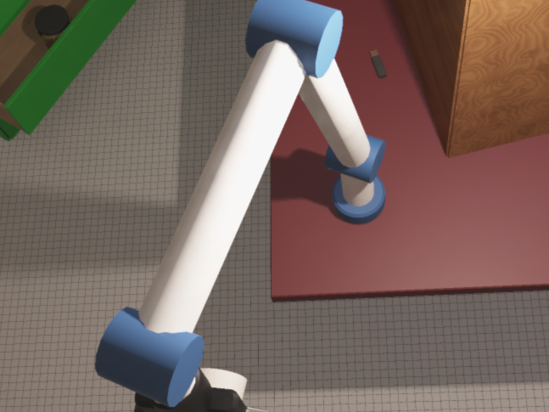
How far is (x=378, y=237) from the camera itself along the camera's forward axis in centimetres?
131.7

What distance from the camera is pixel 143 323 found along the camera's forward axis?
70.0cm

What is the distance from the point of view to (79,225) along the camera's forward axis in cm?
212.0

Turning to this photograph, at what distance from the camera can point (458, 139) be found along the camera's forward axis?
51.23 inches

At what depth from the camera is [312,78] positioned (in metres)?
0.815

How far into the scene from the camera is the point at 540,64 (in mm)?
1146

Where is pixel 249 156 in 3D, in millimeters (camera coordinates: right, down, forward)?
(-21, -41, 724)

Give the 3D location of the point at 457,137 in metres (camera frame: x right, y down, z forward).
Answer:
(0.276, -0.104, 1.293)

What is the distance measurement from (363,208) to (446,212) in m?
0.131

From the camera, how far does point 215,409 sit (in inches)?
32.62

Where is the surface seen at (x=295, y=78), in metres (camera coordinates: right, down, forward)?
(0.018, -0.110, 0.744)

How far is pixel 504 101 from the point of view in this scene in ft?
4.006

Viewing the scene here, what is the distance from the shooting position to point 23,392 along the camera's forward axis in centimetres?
197.1
